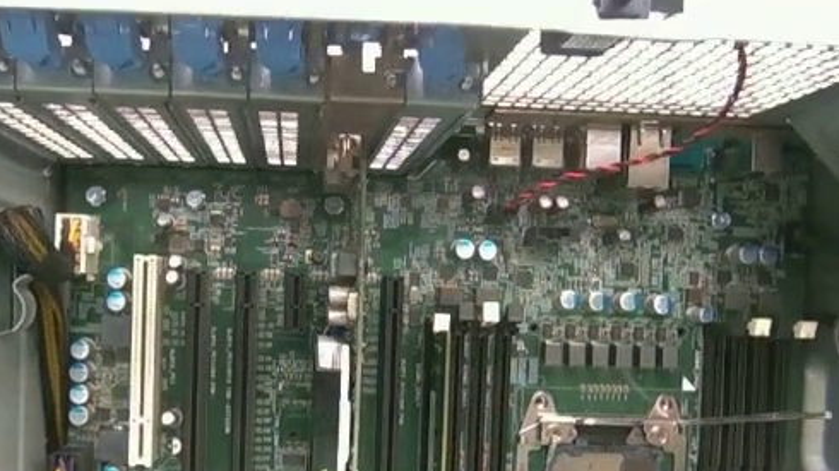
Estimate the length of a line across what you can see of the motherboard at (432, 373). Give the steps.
True size ≈ 27.1 cm
Opposite edges: (68, 376), (702, 372)
Apparent size = √((702 - 68)² + (376 - 372)²) = 634 px
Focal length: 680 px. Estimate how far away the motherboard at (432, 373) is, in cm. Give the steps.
Distance = focal length · true size / apparent size = 680 · 27.1 / 634 = 29.1 cm
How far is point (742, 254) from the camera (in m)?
0.29
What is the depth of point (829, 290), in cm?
28.5
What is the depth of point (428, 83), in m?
0.18
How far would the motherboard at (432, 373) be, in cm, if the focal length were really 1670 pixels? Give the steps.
Distance = focal length · true size / apparent size = 1670 · 27.1 / 634 = 71.4 cm
